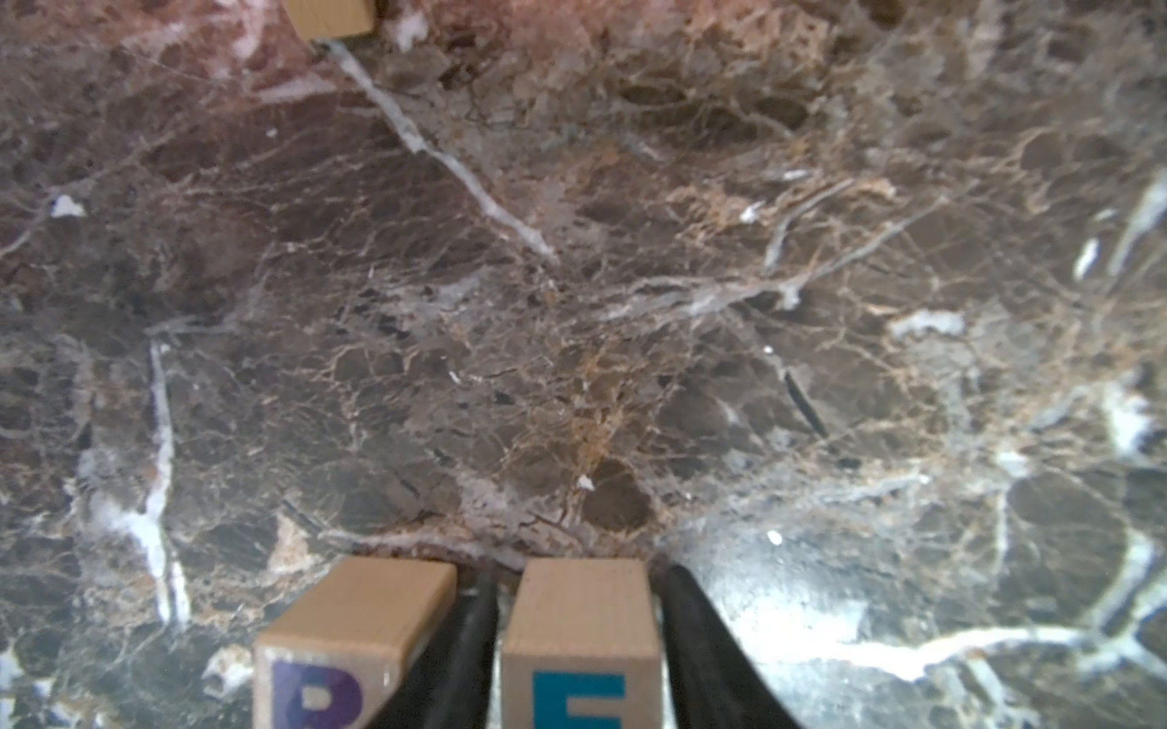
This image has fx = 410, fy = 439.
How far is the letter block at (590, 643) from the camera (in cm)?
7.3
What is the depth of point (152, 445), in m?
0.107
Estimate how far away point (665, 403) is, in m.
0.097
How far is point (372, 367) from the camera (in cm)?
10.2
